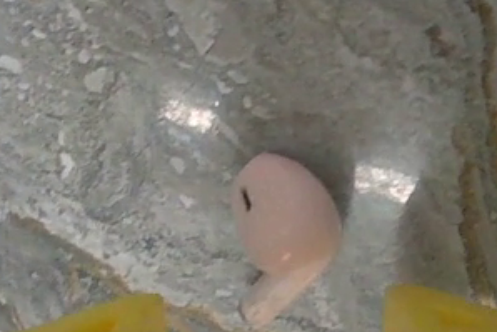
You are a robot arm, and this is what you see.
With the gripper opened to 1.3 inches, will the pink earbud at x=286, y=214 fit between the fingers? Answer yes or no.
Yes
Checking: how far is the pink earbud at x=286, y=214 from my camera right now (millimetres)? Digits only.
88
